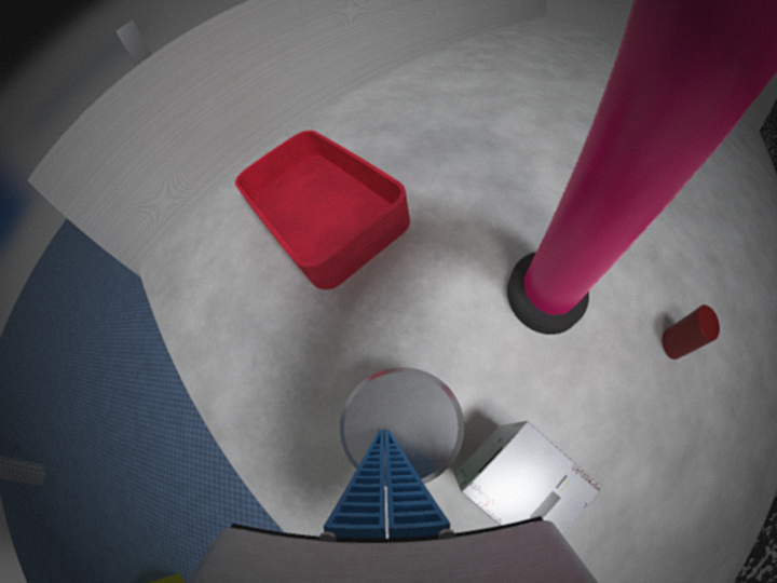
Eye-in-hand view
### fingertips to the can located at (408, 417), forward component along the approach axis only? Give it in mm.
6

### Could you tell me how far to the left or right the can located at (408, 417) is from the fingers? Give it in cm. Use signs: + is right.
+1.4

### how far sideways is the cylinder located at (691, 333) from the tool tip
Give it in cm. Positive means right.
+30.4

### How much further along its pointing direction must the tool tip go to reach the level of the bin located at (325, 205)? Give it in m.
0.243

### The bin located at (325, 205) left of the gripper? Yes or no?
yes

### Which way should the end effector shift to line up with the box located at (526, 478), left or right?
right

